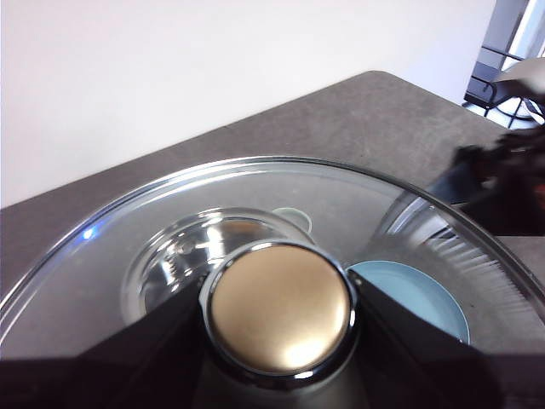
Input: What's the distance to the point at (83, 355) from the camera position, in inches?
Output: 3.1 in.
Input: How far away from the viewer does the point at (72, 277) sit, in inches?
Output: 6.7 in.
Input: need distance the point at (313, 113) to the point at (72, 277)
Answer in inches.
Output: 34.4 in.
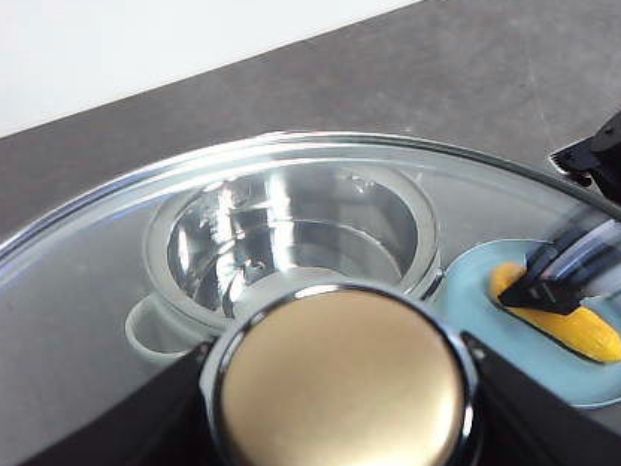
Input: What's the distance to the point at (76, 436) from the camera position, in inches?
Output: 3.7 in.
Input: How far away from the viewer does the point at (69, 168) sit, in inches?
Output: 32.2 in.
Input: need distance the point at (12, 5) to the point at (52, 66)
Answer in inches.
Output: 3.5 in.
